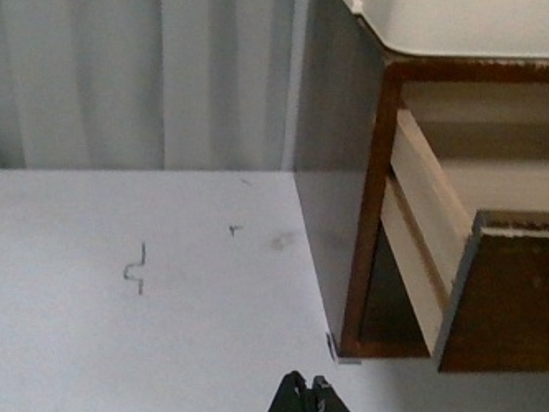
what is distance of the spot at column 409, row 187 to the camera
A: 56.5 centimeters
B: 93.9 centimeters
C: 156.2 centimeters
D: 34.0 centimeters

D: 34.0 centimeters

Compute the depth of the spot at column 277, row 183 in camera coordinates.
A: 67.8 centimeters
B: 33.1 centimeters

A: 67.8 centimeters

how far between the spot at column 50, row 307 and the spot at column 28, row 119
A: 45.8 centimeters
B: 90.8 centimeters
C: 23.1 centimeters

C: 23.1 centimeters

